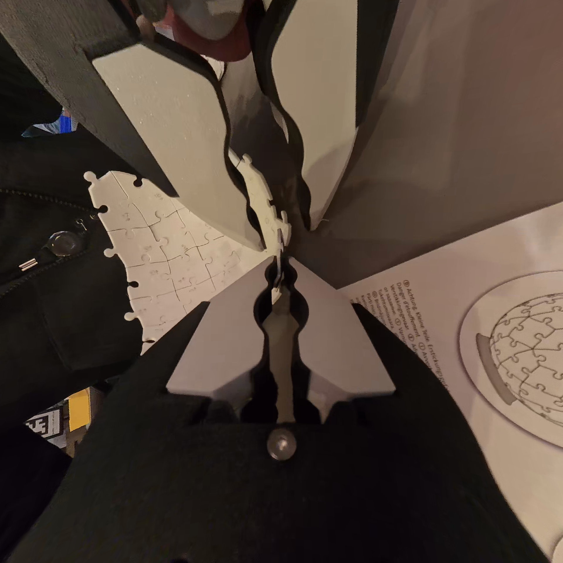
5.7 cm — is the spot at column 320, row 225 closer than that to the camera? no
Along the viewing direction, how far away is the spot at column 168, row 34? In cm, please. approx. 20.3 cm
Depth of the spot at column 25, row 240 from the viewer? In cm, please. approx. 24.8 cm
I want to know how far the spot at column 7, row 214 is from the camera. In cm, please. approx. 24.1 cm
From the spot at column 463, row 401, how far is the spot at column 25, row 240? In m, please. approx. 0.383 m
